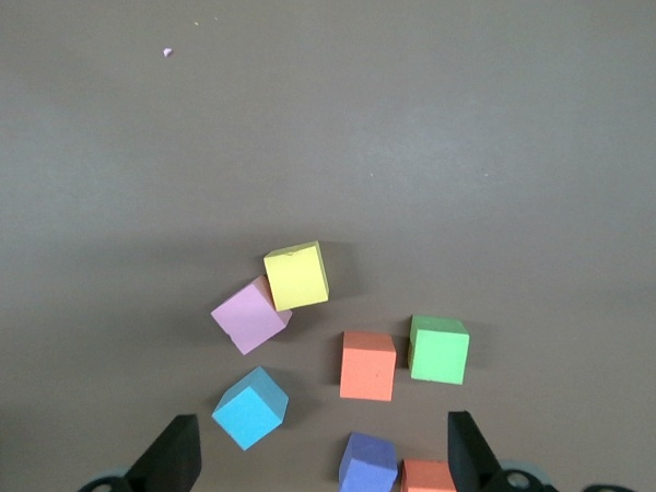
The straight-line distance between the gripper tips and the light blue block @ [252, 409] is 35.4 centimetres.
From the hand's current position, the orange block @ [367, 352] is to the right.
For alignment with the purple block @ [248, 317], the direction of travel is left.
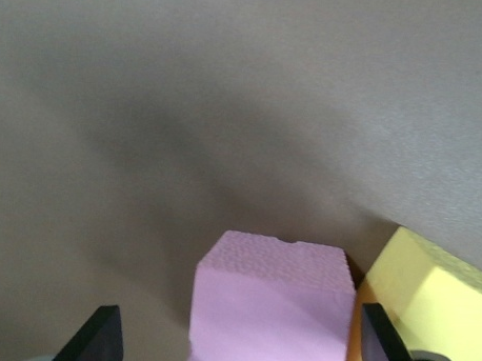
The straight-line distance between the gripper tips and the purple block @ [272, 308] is 2.1 centimetres.
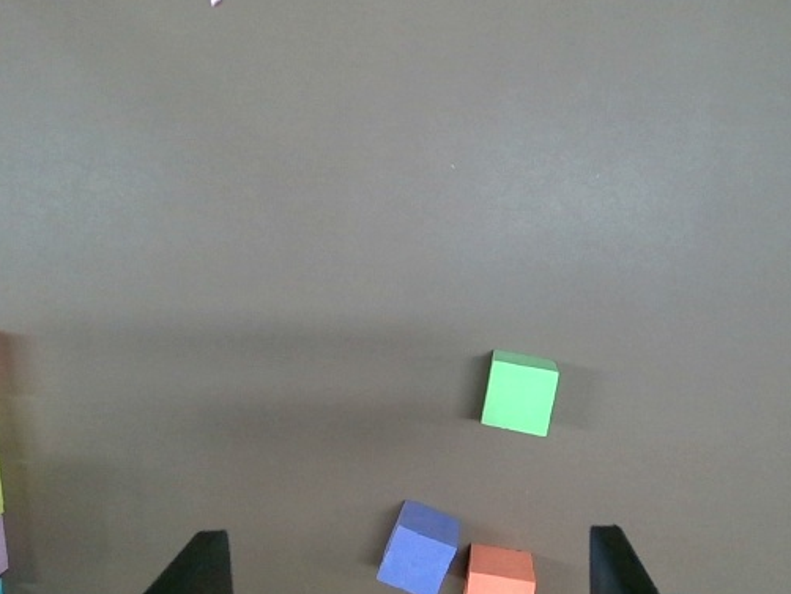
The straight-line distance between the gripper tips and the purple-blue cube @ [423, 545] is 42.5 centimetres.
